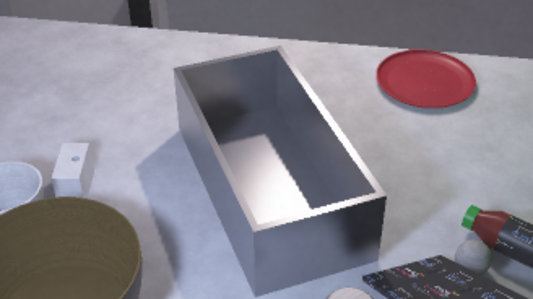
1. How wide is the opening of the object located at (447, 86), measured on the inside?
15.0 centimeters
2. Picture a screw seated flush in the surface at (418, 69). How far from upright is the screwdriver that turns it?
0 degrees
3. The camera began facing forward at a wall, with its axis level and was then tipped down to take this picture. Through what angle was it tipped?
41 degrees
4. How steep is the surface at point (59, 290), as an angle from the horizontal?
0 degrees
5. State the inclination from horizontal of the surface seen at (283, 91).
90 degrees
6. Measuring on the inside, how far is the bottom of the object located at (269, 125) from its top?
10.4 centimeters
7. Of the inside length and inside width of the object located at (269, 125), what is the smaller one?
14.4 centimeters
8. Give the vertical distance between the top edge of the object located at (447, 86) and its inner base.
1.0 centimeters
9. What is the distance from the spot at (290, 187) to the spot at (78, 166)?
28.2 centimeters
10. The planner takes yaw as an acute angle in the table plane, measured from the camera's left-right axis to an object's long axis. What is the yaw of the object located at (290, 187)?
70 degrees
